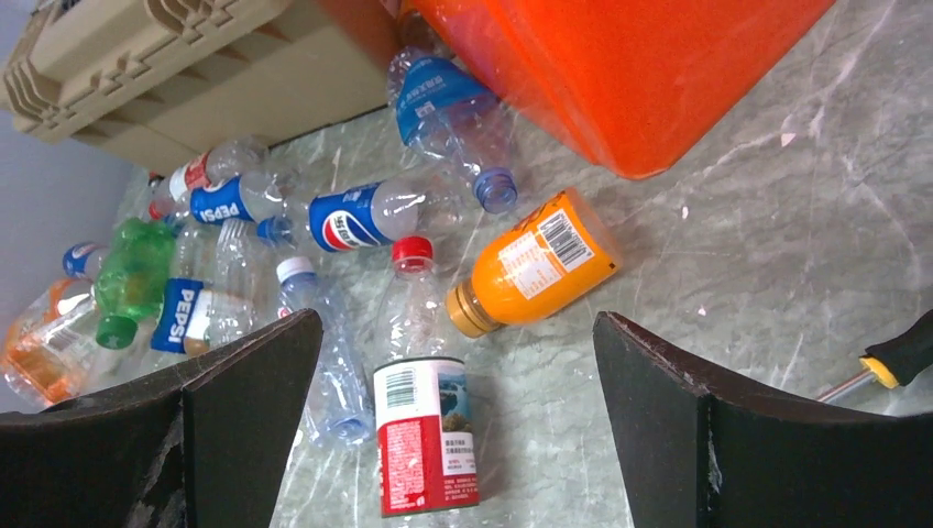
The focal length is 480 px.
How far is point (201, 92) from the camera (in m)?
0.48
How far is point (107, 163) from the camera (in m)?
0.79
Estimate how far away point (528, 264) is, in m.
0.29
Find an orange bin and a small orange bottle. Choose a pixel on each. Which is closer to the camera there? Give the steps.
Orange bin: at (626, 74), depth ≈ 24.0 cm
Small orange bottle: at (552, 257), depth ≈ 28.7 cm
Comparison: 24.0 < 28.7
Closer to the camera: orange bin
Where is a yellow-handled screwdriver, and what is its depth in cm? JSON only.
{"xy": [896, 360], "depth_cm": 22.4}
